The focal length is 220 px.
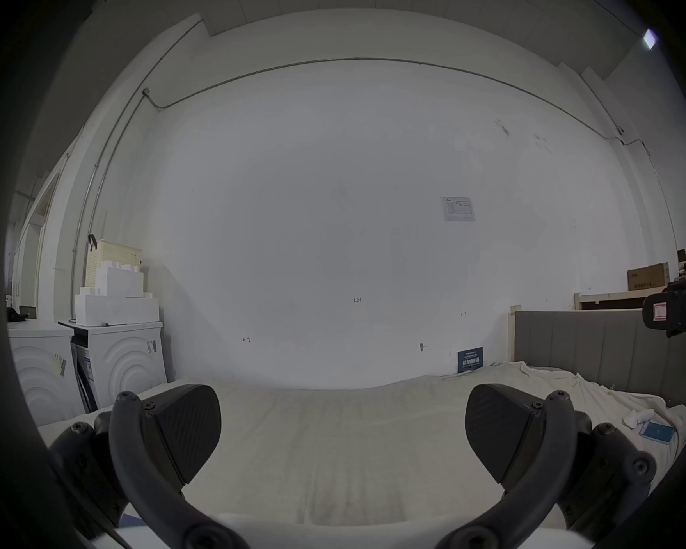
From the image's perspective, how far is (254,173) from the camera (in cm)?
128.6

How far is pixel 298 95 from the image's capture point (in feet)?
4.508

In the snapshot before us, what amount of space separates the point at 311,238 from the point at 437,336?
2.938 ft

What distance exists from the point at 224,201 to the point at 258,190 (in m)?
0.252

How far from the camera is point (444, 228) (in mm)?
1212

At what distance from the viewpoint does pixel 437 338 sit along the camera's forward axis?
3.719 feet

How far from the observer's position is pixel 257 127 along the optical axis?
133.9 cm

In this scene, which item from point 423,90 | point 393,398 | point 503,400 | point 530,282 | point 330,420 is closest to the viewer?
point 503,400

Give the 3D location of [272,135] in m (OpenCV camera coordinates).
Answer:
(-0.500, -0.993, 1.323)

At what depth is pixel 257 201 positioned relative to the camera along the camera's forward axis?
1260mm

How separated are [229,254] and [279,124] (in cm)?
100.4

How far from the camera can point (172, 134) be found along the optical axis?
1396 millimetres

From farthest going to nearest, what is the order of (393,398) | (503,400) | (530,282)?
(530,282) > (393,398) > (503,400)

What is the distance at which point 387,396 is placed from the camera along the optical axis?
897mm

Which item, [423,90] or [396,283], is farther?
[423,90]

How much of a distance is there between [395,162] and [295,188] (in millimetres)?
651

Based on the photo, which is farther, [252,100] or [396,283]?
[252,100]

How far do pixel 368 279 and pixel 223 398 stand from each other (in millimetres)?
971

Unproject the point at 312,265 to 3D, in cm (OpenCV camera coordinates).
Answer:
(-16.6, -4.7, 120.1)

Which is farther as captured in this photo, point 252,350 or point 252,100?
point 252,100

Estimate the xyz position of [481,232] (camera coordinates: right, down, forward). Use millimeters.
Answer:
(873, -267, 1202)

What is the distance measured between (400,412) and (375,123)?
1706mm

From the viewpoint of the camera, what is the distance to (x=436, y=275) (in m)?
1.179
